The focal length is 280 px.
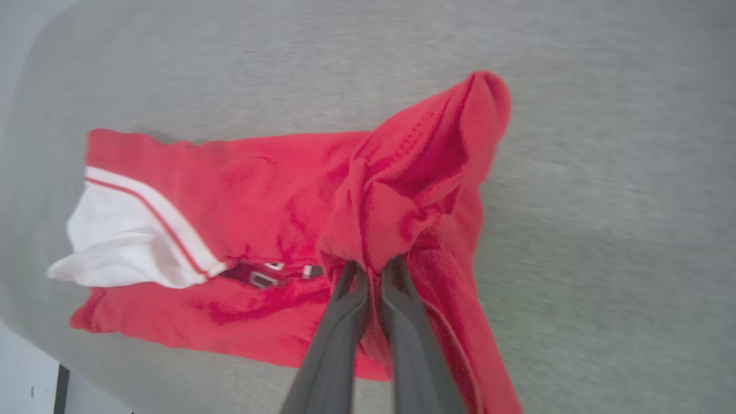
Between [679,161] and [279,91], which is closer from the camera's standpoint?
[679,161]

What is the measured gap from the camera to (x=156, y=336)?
215 millimetres

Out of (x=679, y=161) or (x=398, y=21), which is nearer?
(x=679, y=161)

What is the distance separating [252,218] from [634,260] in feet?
0.698

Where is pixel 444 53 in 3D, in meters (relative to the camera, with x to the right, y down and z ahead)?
(0.049, -0.099, 0.179)

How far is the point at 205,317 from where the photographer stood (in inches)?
7.69

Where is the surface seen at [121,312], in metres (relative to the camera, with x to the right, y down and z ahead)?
(-0.205, 0.087, 0.227)

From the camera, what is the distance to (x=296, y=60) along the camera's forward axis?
0.704 feet

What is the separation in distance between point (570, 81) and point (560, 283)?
0.111 meters

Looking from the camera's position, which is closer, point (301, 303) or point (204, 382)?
point (301, 303)

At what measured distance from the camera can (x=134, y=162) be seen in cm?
21.2

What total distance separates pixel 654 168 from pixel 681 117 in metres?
0.032

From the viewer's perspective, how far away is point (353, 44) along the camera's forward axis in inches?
7.93

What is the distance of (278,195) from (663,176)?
21.1cm

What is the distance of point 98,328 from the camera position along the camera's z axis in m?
0.238

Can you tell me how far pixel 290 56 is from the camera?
21.7 cm

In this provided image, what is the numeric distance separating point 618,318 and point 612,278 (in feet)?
0.064

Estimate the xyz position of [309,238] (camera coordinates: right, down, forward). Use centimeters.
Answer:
(-3.6, 1.9, 17.3)

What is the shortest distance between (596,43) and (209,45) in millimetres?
299

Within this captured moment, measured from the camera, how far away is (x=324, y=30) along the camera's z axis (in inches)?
8.36

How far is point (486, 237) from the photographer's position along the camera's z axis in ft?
0.509
